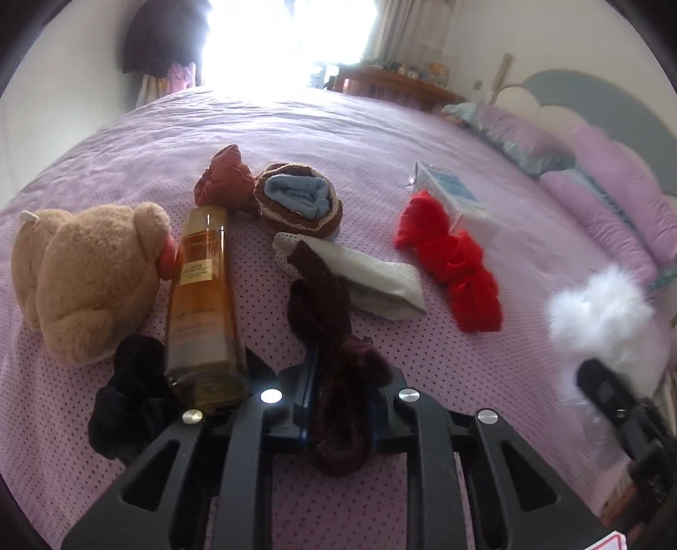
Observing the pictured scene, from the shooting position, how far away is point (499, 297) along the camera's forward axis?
0.191 m

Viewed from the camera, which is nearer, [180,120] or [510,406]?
[510,406]

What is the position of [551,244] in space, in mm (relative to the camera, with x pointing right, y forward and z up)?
(363, 335, 65)

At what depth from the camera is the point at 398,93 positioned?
1876mm

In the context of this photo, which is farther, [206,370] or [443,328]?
[443,328]

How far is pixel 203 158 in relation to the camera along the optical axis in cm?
24.8

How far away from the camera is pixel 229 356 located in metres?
0.080

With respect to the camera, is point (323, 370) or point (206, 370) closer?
point (206, 370)

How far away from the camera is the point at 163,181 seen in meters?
0.201

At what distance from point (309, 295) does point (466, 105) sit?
5.059 ft

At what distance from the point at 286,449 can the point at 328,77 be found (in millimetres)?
2194

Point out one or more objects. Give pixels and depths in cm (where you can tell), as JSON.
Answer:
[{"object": "amber bottle", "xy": [203, 304], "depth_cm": 9.2}, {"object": "tan teddy bear", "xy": [89, 275]}, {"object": "black sock", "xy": [127, 389], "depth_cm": 6.6}, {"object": "dark brown fuzzy sock", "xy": [326, 313], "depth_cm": 11.6}, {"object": "rust sock", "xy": [224, 177], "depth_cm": 15.0}, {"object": "red sock", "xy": [453, 258], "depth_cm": 16.4}]

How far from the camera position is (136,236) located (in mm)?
94

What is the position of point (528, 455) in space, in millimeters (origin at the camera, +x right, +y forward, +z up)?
(50, 44, -46)

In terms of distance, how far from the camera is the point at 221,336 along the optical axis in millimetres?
84

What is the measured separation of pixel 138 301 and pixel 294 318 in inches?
2.94

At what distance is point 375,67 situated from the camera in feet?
4.717

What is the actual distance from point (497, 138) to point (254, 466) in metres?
1.360
